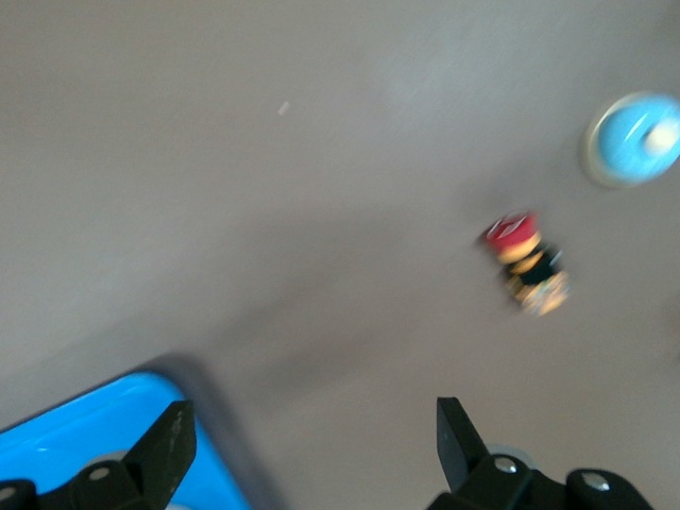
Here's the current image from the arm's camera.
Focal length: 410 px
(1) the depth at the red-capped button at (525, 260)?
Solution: approx. 32.2 centimeters
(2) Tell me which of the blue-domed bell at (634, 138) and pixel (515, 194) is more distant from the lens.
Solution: pixel (515, 194)
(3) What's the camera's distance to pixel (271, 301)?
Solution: approx. 36.4 centimeters
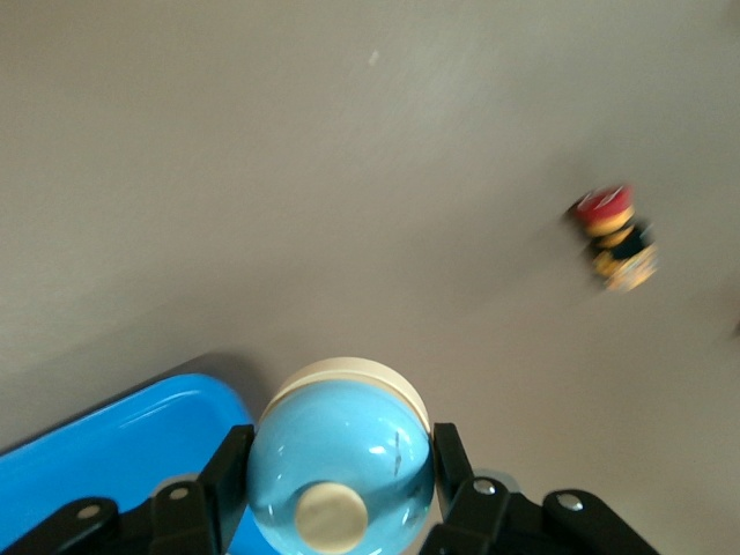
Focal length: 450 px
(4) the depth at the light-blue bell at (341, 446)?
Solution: approx. 12.3 centimeters
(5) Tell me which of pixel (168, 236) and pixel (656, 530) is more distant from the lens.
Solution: pixel (656, 530)
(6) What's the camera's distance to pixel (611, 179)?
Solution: approx. 36.5 centimeters
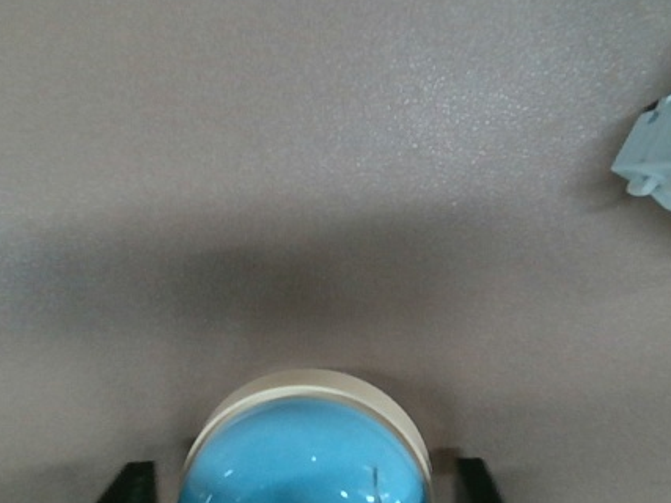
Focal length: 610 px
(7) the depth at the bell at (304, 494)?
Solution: approx. 12.0 centimeters
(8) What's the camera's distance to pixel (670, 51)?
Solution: approx. 14.1 centimeters
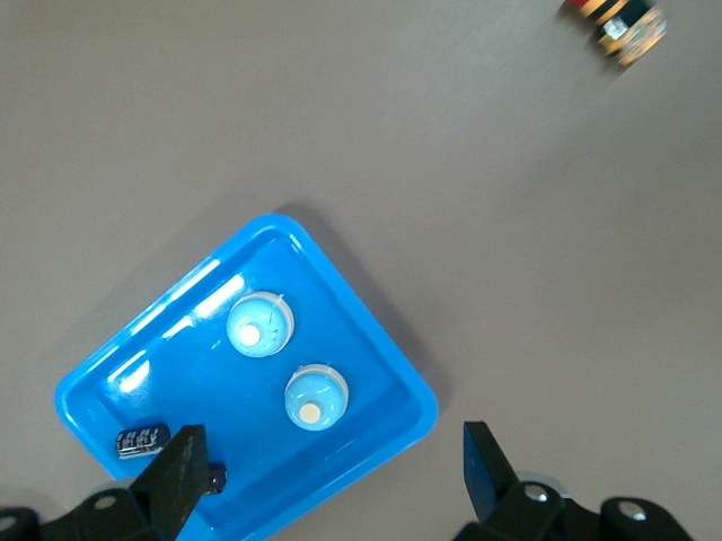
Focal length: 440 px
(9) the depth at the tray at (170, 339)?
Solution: approx. 45.0 centimeters
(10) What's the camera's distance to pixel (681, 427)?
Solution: approx. 42.9 centimeters
